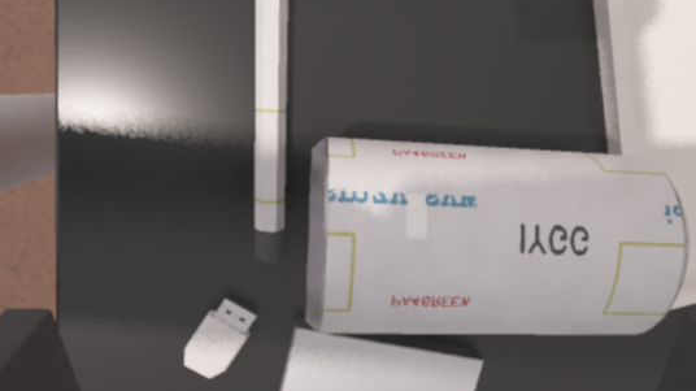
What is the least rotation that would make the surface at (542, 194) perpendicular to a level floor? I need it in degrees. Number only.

48

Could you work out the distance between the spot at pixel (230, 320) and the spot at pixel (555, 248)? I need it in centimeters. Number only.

13

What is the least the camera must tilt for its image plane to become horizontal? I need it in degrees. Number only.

11

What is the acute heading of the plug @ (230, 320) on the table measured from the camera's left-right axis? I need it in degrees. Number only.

56

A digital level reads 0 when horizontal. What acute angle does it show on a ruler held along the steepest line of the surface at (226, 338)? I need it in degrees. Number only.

0

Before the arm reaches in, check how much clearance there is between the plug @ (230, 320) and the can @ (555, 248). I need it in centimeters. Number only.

3

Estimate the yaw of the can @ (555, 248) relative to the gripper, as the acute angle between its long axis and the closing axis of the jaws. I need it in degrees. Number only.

3

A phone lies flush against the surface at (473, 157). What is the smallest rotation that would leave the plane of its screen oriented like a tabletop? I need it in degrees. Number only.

69

